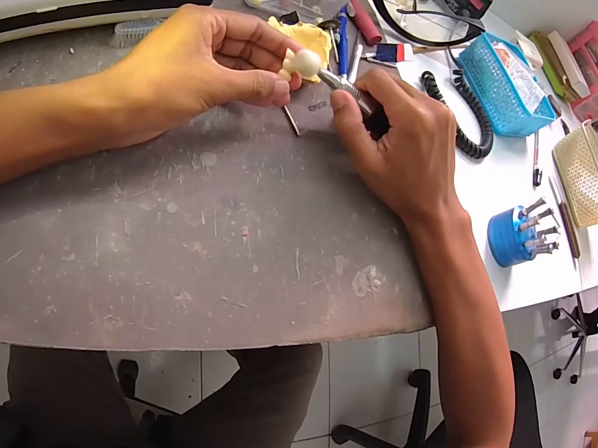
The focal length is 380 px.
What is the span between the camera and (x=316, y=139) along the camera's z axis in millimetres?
292

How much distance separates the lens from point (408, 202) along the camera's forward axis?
0.900 feet

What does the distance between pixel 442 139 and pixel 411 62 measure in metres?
0.20

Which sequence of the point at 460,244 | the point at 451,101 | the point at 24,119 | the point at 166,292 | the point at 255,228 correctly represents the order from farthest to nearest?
the point at 451,101, the point at 460,244, the point at 255,228, the point at 166,292, the point at 24,119

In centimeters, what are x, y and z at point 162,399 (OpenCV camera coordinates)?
(-32.9, 45.6, 84.6)

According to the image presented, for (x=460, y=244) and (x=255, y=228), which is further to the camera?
(x=460, y=244)

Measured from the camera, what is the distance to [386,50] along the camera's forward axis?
14.28 inches

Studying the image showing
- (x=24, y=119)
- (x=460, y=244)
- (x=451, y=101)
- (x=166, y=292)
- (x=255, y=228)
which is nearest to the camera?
(x=24, y=119)

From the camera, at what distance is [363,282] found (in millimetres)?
274

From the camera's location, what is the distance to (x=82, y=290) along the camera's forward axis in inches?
7.25

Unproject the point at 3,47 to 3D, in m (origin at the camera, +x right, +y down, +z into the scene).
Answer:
(-0.208, -0.137, 0.191)

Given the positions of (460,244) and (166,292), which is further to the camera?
(460,244)

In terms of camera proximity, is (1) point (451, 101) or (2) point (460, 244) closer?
(2) point (460, 244)

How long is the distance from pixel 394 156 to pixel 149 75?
0.17 meters

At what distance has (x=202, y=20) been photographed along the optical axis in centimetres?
19.7

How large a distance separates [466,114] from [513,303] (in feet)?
0.75

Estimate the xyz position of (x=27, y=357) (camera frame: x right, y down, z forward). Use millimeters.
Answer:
(-353, 186, 384)

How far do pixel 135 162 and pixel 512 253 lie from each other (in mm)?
366

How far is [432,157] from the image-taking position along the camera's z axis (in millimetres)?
256

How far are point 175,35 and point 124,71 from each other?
1.56 inches

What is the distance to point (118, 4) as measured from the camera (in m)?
0.21

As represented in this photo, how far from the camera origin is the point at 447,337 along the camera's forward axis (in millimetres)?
292

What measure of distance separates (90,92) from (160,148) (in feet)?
0.24
